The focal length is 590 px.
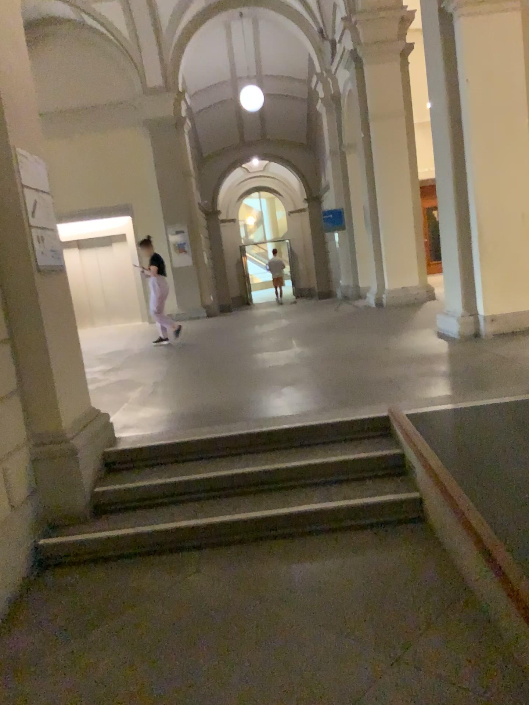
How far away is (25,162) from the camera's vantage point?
3.24 metres

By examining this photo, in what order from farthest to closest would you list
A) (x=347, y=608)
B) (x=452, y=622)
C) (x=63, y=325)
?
(x=63, y=325) > (x=347, y=608) > (x=452, y=622)

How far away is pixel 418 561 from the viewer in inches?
105

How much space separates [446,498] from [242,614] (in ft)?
3.28

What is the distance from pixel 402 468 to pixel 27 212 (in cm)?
255

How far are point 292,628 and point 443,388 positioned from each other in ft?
7.42

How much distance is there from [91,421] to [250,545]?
1275mm

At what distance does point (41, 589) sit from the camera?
2877mm

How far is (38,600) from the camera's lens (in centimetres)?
278

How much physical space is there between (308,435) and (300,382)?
113cm

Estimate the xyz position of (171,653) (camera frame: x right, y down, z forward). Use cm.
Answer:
(-36, 116, 227)

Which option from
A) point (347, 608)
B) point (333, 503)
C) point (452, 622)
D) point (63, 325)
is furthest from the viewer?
point (63, 325)

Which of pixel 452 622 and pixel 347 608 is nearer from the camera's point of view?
pixel 452 622

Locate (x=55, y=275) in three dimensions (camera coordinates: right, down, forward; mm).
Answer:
(-1269, -453, 3557)

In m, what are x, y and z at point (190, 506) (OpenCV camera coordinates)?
(-0.43, 0.88, 3.32)

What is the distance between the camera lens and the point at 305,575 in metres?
2.69

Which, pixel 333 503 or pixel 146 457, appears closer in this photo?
pixel 333 503

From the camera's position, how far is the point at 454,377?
4328mm

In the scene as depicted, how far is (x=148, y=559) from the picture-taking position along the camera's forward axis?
10.0 feet

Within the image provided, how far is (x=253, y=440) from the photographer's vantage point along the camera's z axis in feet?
12.0

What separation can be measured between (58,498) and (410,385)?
249 cm

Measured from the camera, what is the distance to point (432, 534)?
9.41ft
